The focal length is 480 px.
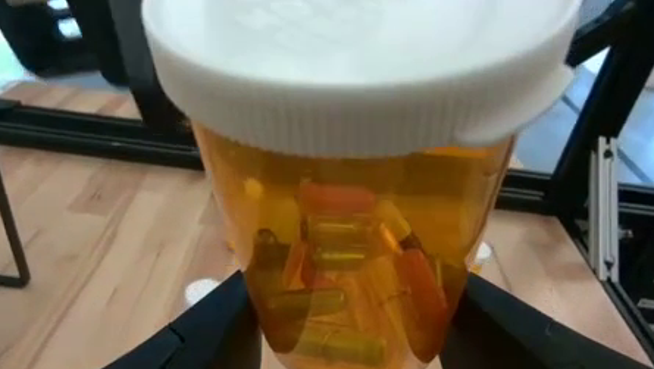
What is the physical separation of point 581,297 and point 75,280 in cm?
46.2

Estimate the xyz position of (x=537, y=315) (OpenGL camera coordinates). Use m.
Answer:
(0.035, -0.022, -0.080)

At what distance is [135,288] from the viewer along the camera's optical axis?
0.385 metres

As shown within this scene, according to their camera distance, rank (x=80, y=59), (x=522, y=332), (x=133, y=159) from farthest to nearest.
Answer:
(x=133, y=159)
(x=80, y=59)
(x=522, y=332)

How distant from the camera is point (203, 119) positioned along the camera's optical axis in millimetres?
50

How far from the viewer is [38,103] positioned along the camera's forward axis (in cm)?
63.1

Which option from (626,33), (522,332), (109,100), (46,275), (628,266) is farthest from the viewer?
(109,100)

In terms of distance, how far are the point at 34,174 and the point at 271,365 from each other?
13.87 inches

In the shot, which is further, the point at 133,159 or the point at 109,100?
the point at 109,100

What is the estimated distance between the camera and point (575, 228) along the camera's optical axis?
0.564 m

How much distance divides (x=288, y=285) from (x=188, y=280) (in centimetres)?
35.9

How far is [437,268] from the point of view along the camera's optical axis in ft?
0.220

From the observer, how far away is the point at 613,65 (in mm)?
501

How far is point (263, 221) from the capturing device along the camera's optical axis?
2.37 inches

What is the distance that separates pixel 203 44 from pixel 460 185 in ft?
0.106

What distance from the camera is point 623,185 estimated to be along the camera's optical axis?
63.0 cm

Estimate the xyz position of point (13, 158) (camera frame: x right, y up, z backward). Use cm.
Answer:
(-36.0, 3.1, -52.3)

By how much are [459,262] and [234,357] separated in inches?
1.52

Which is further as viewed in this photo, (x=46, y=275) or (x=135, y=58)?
(x=46, y=275)

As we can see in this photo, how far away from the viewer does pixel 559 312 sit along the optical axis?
0.442 metres

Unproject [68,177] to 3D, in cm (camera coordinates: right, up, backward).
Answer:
(-28.4, 0.8, -50.5)

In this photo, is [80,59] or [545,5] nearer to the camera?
[545,5]

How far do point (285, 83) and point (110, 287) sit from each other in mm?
393
